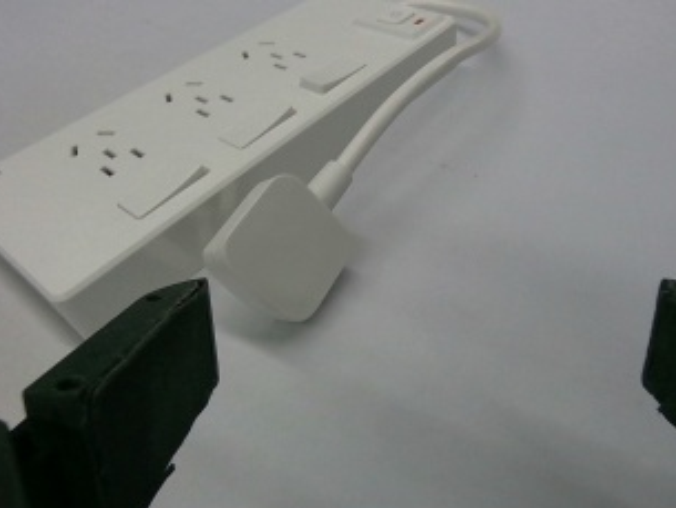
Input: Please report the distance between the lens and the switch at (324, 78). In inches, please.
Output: It's roughly 7.9 inches from the lens.
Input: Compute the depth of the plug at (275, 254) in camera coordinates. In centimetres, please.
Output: It's roughly 13.8 centimetres from the lens.
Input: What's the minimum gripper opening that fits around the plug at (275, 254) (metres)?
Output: It measures about 0.036 metres.
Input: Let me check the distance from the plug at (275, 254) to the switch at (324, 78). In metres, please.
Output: Best guess: 0.097 metres.
